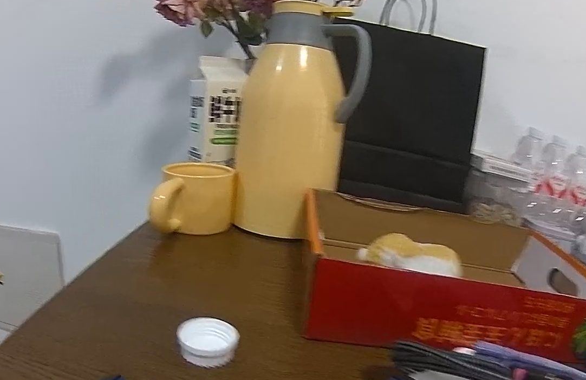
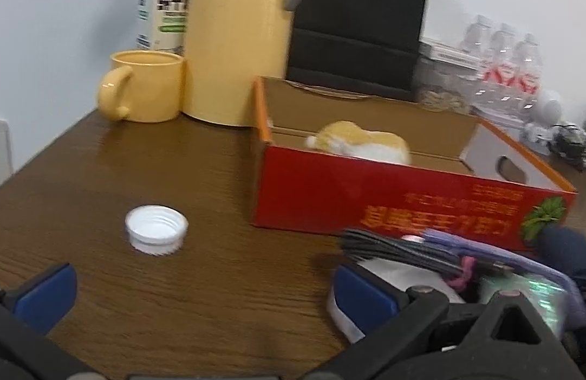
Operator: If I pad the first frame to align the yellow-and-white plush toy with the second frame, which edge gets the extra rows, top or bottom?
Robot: bottom
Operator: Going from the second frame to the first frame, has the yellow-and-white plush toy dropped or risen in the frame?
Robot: dropped
